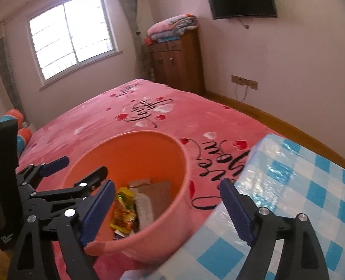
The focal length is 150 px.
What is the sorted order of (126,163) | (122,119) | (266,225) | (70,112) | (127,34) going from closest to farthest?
1. (266,225)
2. (126,163)
3. (122,119)
4. (70,112)
5. (127,34)

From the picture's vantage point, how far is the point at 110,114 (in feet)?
3.077

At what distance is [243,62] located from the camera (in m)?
1.306

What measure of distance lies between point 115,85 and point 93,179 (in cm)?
259.3

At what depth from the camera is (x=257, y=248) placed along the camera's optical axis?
0.049 m

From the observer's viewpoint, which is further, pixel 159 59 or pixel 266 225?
pixel 159 59

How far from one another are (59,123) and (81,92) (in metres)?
1.243

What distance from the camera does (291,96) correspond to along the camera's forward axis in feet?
3.370

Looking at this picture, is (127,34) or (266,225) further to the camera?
(127,34)

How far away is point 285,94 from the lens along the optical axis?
3.511 feet

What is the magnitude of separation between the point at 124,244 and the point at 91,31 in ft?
9.554

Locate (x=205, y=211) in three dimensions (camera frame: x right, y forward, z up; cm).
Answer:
(8.8, 36.0, -18.6)

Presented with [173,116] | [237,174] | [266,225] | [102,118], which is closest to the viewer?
[266,225]

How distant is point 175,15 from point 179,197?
2399 mm

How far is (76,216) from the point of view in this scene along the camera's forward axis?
0.066 metres

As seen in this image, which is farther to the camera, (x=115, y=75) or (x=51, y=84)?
(x=115, y=75)

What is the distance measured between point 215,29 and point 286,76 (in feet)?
3.032

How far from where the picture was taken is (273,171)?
0.279 m

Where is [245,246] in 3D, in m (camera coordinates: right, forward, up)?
(0.120, 0.181, -0.172)

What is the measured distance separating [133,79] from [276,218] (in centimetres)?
280.1

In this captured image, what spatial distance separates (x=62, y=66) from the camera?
5.931 feet

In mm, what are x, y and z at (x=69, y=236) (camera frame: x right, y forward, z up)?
(-50, 50, -47)

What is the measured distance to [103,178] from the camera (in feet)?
0.560
